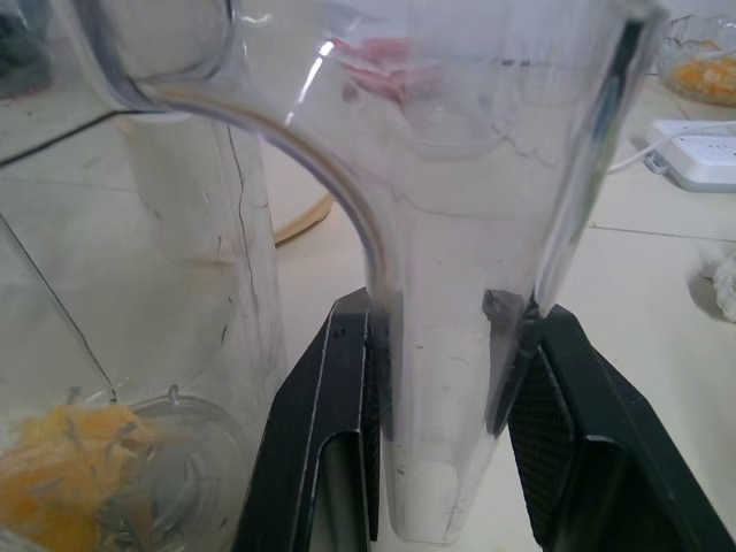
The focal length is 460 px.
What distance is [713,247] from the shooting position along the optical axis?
0.967ft

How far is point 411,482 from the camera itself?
0.090 metres

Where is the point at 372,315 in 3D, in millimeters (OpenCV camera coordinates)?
(2, 6, 73)

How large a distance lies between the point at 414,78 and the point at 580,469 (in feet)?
0.188

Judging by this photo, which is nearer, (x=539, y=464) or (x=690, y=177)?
(x=539, y=464)

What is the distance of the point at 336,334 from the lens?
0.228 ft

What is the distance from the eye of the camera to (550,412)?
0.207ft

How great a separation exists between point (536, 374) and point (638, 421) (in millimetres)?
14

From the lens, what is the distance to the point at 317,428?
0.193ft

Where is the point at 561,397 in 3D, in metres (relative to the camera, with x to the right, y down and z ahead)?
(0.027, 0.017, 0.062)

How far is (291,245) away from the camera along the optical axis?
0.247m

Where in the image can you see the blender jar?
[459, 231]

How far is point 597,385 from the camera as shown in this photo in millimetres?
62

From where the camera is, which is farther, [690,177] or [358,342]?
[690,177]

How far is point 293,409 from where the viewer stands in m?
0.061

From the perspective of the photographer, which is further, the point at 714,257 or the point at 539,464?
the point at 714,257

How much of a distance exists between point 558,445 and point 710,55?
644mm
